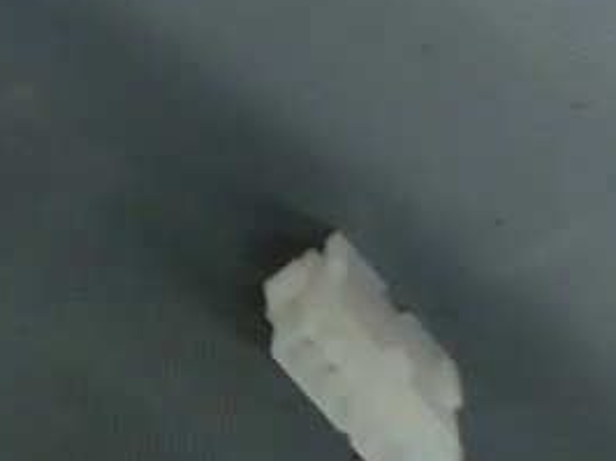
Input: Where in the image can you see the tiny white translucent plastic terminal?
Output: column 367, row 362
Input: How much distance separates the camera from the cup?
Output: cup not found
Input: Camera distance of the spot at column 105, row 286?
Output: 16.6cm
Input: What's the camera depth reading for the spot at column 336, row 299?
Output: 16.0cm
